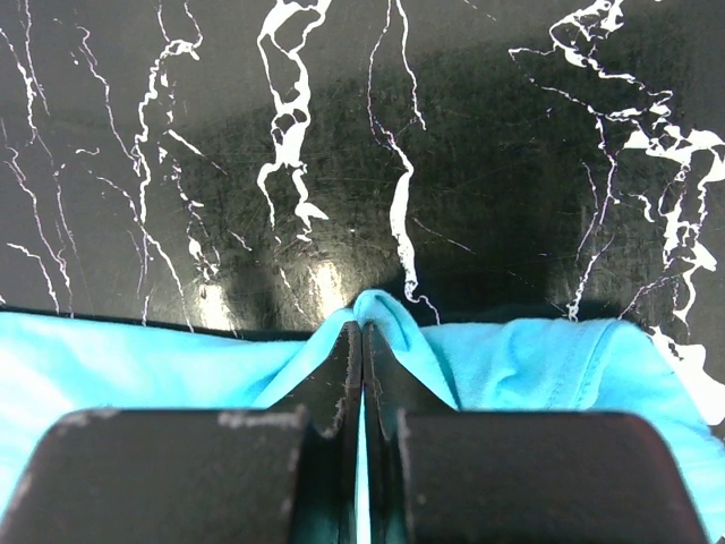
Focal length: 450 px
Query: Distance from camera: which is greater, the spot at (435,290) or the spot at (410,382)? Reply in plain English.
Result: That's the spot at (435,290).
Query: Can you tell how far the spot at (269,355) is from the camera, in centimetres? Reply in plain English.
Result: About 18.4 cm from the camera.
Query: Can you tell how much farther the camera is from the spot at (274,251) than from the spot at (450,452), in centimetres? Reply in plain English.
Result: Something like 15.0 cm.
